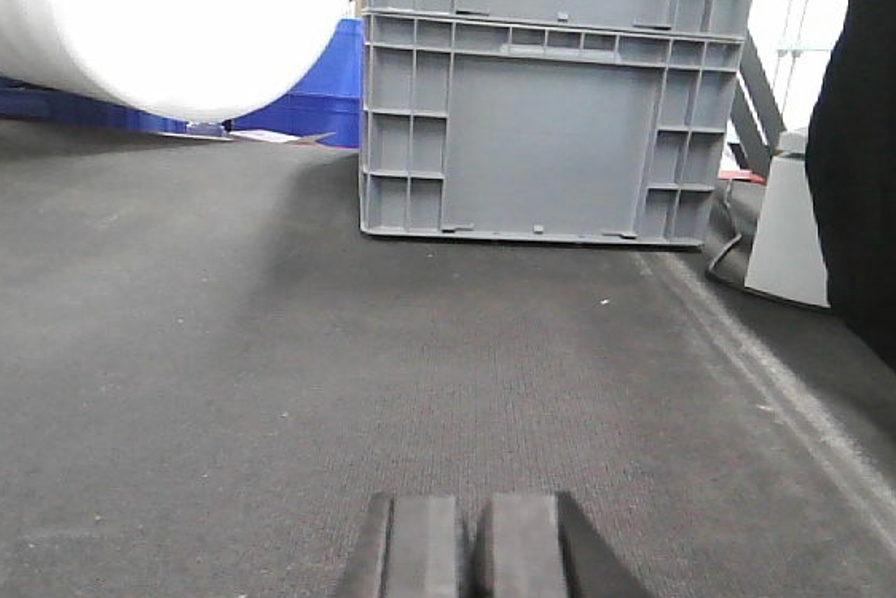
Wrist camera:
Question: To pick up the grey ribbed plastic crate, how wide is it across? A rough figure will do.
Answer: 219 mm

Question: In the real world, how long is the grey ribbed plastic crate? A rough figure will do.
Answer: 381 mm

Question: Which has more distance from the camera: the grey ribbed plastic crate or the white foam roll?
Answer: the white foam roll

